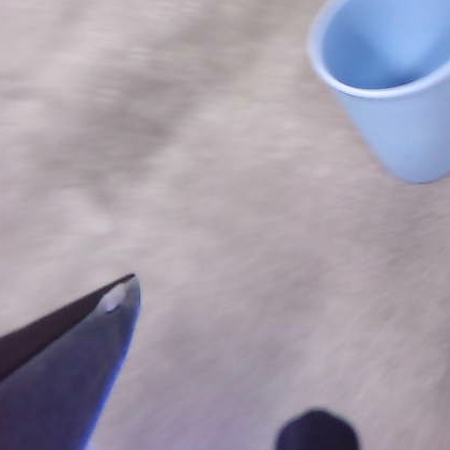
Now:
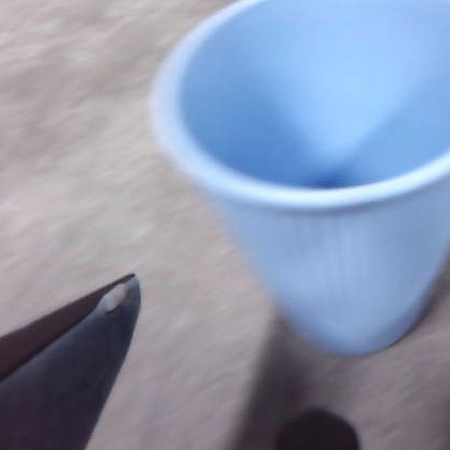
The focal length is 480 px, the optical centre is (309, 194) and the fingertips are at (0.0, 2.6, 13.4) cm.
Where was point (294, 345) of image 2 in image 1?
[386, 179]
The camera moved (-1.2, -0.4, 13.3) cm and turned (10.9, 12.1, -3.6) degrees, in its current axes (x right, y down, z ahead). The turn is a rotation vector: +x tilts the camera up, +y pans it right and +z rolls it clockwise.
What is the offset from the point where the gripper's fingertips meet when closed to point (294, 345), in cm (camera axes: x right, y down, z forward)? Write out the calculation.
Same point in image 1: (386, 179)
Lens distortion: small
Corrected for the turn = (386, 179) rotated by (-10.9, -12.1, 3.6) degrees = (282, 273)
Parallax in y = 273 - 345 = -72 px
Pixels from centre = 273 - 194 = 79 px
Depth = (focal length * move down - pixels from centre * move ahead) / parallax = (480 * (-0.4) - 79 * 13.3) / (-72) = (-192 - 1050.7) / (-72) = -1242.7 / (-72) = 17.3 cm
Right of the camera = (x - centre x) * depth / focal length = (294 - 309) * 17.3 / 480 = -0.5 cm
Down from the camera = (y - centre y) * depth / focal length = (345 - 194) * 17.3 / 480 = 5.4 cm
Offset = (right, down, depth) - fingertips = (-0.5, 5.4, 17.3) - (0.0, 2.6, 13.4) = (-0.5, 2.8, 3.9) cm
Is that point where the fingertips would close? no
